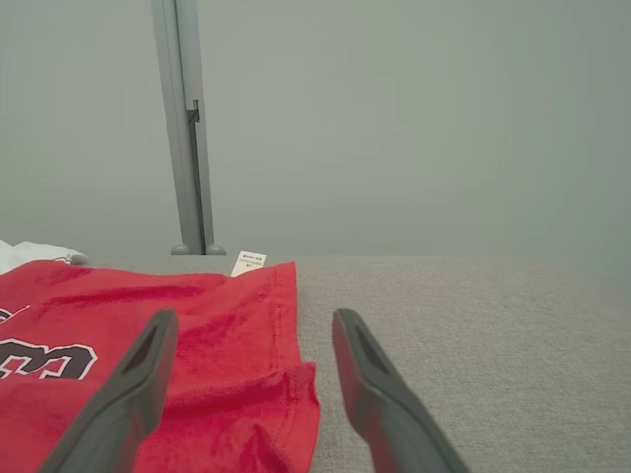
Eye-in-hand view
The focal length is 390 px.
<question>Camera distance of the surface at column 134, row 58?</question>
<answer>62.9 centimetres</answer>
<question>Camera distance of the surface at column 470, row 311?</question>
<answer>34.2 centimetres</answer>
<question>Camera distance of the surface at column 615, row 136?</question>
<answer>75.7 centimetres</answer>
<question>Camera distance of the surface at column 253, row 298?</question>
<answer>28.0 centimetres</answer>
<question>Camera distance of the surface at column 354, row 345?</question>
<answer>9.3 centimetres</answer>
